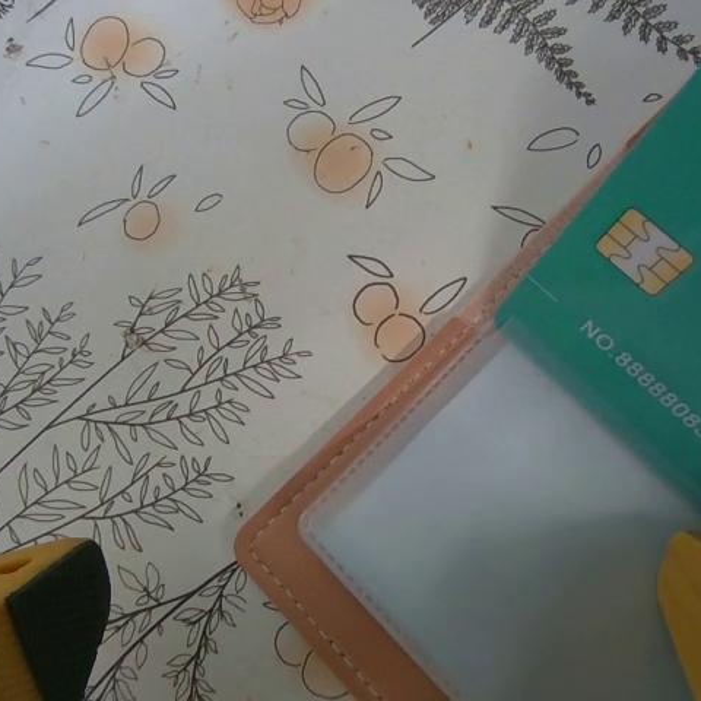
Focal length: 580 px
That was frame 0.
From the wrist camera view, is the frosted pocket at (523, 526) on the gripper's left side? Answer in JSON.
{"value": false}
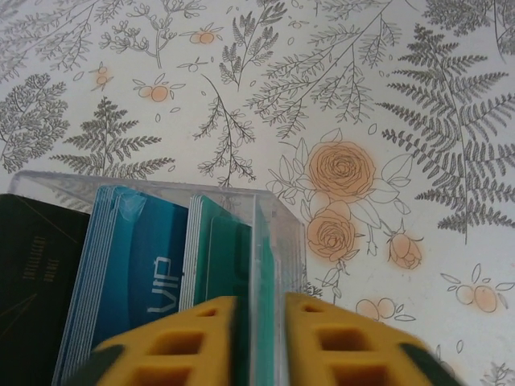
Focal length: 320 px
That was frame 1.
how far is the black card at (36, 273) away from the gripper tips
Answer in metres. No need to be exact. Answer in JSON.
{"value_m": 0.08}
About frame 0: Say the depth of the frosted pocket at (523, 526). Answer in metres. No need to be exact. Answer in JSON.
{"value_m": 0.10}
